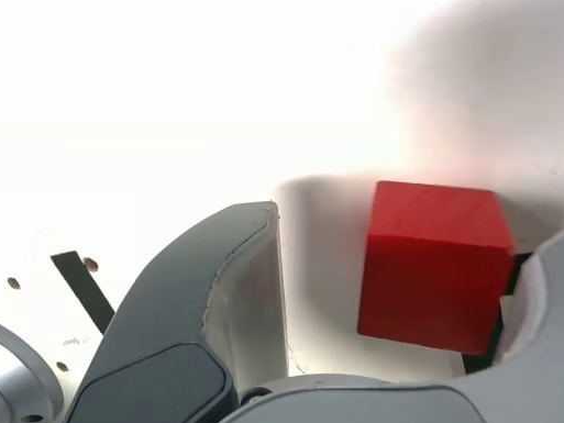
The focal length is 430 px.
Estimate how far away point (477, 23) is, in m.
0.12
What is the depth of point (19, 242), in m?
0.23
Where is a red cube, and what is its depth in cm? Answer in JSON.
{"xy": [438, 266], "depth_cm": 12.5}
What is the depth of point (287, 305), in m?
0.20
